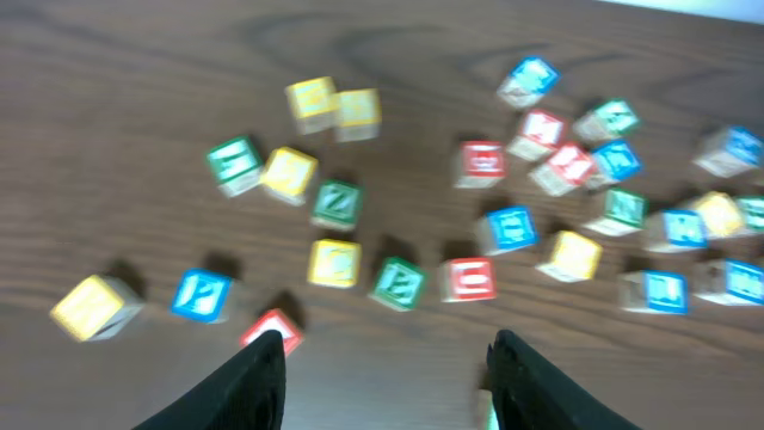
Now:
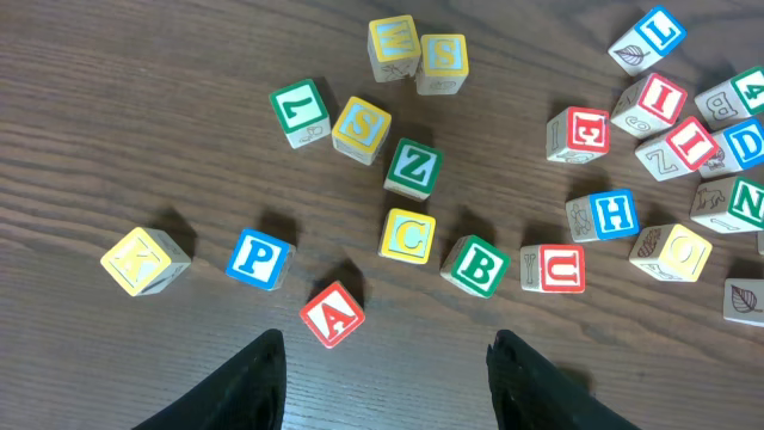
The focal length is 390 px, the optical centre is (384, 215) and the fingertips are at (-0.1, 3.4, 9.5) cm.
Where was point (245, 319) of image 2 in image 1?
[194, 353]
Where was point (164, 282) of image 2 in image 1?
[116, 326]
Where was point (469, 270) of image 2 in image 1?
[391, 288]
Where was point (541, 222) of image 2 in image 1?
[456, 241]
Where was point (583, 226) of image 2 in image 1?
[489, 241]
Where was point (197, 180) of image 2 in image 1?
[146, 233]
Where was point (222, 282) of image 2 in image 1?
[171, 321]
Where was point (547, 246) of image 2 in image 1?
[457, 260]
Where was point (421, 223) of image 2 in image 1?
[347, 251]
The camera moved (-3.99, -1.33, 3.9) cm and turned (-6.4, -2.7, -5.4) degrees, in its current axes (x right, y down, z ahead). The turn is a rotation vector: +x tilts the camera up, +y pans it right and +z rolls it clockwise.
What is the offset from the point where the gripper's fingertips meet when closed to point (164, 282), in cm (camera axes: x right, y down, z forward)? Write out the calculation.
Match in image 1: (116, 326)
Lens distortion: small
Without the rotation = (116, 326) rotated by (6.4, 2.7, 5.4) degrees = (141, 254)
Shift in y = 254 - 282 = -28 px
Pixels from centre = 254 - 215 = 39 px
Depth = (focal length * move down - pixels from centre * move ahead) / shift = (390 * (-1.33) - 39 * 3.9) / (-28) = (-518.7 - 152.1) / (-28) = -670.8 / (-28) = 24.0 cm
Right of the camera: about -13.7 cm
Down from the camera: about 4.2 cm
Offset = (right, down, depth) - fingertips = (-13.7, 4.2, 24.0) - (-0.1, 3.4, 9.5) = (-13.6, 0.8, 14.5) cm
Would the fingertips close on that exact spot? no
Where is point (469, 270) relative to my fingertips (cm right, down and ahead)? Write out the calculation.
Match in image 1: (391, 288)
Lens distortion: small
Without the rotation = (391, 288) rotated by (6.4, 2.7, 5.4) degrees = (404, 245)
Shift in x = 404 - 469 = -65 px
Pixels from centre = 404 - 384 = 20 px
Depth = (focal length * move right - pixels from centre * move ahead) / shift = (390 * (-3.99) - 20 * 3.9) / (-65) = (-1556.1 - 78) / (-65) = -1634.1 / (-65) = 25.1 cm
Right of the camera = (x - centre x) * depth / focal length = (469 - 384) * 25.1 / 390 = 5.5 cm
Down from the camera = (y - centre y) * depth / focal length = (270 - 215) * 25.1 / 390 = 3.5 cm
Offset = (right, down, depth) - fingertips = (5.5, 3.5, 25.1) - (-0.1, 3.4, 9.5) = (5.6, 0.1, 15.6) cm
Would the fingertips close on that exact spot? no
